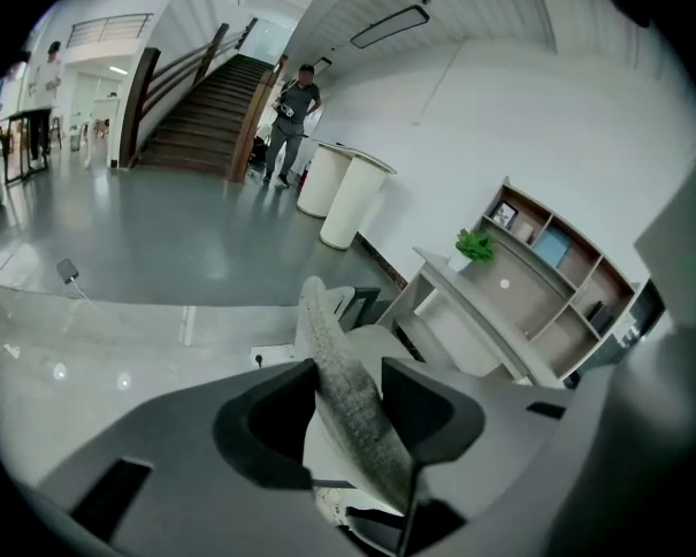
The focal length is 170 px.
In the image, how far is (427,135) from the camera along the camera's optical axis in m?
1.14

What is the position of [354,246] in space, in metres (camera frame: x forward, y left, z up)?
(1.669, -0.068, 0.309)

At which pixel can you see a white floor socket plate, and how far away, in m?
[265, 352], 0.760 m

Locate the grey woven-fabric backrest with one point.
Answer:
(322, 323)

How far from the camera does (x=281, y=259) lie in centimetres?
99.7

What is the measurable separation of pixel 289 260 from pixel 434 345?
1006 mm

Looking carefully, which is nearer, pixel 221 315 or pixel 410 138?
pixel 221 315

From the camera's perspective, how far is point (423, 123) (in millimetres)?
1152

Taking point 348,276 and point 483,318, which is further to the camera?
point 348,276

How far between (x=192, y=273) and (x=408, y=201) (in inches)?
60.03

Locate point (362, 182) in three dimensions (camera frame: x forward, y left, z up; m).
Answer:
(1.152, -0.110, 0.696)

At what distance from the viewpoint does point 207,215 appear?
0.97 metres

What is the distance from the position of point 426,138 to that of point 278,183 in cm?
219.5

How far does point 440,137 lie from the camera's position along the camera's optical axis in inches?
41.53

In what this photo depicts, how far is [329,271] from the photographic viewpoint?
113.4 centimetres

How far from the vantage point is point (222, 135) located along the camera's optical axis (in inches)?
64.57

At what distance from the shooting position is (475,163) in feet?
2.87

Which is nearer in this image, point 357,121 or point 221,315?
point 221,315

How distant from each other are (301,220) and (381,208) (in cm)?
78.8
